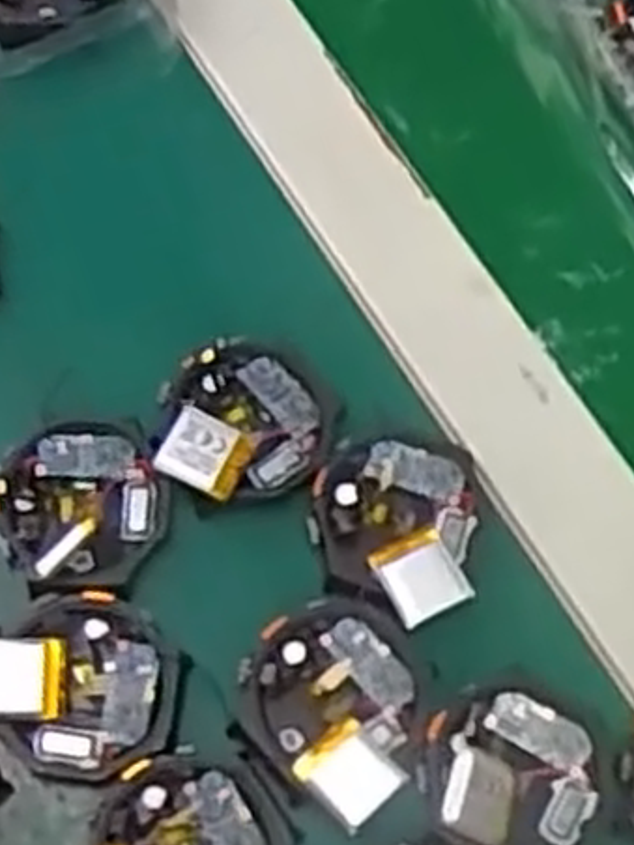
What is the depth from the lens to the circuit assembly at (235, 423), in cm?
39.4
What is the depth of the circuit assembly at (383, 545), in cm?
38.4
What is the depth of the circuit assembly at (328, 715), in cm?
36.4
